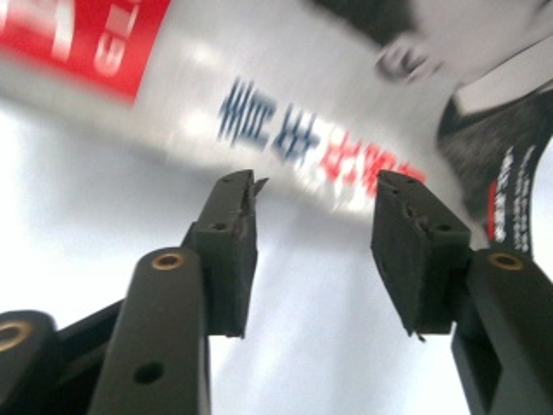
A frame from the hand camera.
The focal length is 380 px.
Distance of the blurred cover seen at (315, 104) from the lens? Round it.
I'd estimate 12 cm.
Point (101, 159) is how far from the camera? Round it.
Looks like 17 cm.
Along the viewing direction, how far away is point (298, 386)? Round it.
16 cm, roughly.
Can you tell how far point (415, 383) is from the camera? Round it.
Its depth is about 17 cm.
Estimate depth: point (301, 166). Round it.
Around 13 cm.
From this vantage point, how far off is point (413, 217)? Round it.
Point (413, 217) sits about 8 cm away.
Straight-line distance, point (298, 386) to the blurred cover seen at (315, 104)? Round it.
Around 12 cm, point to point.
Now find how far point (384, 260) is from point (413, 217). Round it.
2 cm
